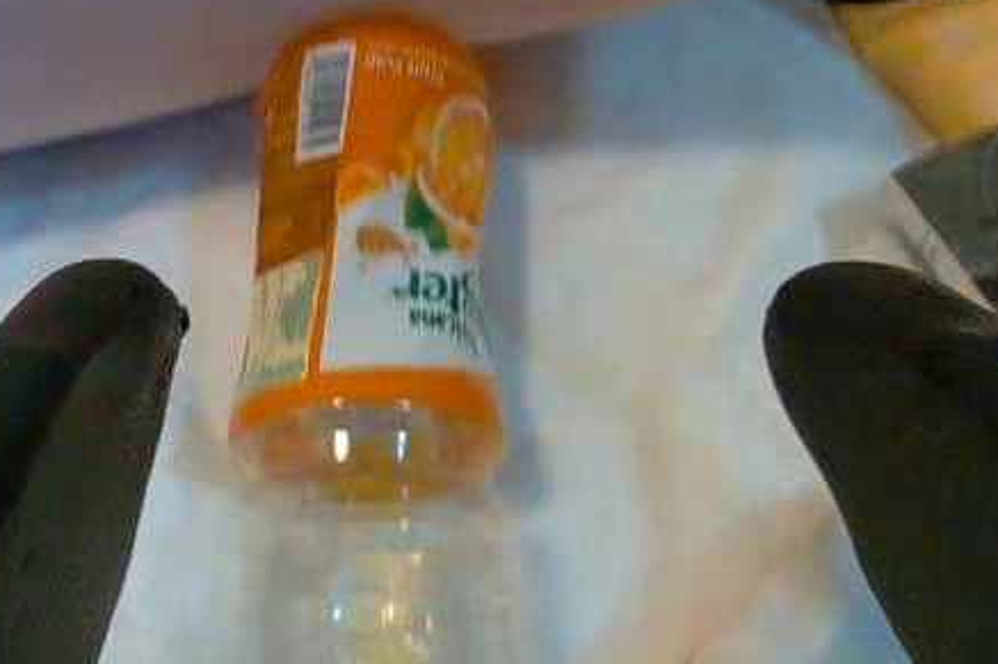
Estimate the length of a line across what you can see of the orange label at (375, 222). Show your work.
True size ≈ 4.6 cm
Edges: (259, 224), (481, 222)
Size in the image = sqrt((481 - 259)^2 + (224 - 222)^2) = 222 px
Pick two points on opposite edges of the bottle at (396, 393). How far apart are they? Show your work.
True size ≈ 4.9 cm
Edges: (238, 393), (496, 393)
Size in the image = 496 - 238 = 258 px
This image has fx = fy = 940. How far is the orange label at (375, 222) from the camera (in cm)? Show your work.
Distance from the camera = focal length * true size / size in the image = 940 * 4.6 / 222 = 19.5 cm
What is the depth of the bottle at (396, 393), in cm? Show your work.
Distance from the camera = focal length * true size / size in the image = 940 * 4.9 / 258 = 17.9 cm
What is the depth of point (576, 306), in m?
0.215
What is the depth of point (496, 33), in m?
0.202
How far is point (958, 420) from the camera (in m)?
0.072
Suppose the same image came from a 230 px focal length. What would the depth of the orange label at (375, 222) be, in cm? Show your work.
Distance from the camera = focal length * true size / size in the image = 230 * 4.6 / 222 = 4.8 cm
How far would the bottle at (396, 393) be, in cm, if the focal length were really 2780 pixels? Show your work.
Distance from the camera = focal length * true size / size in the image = 2780 * 4.9 / 258 = 52.8 cm
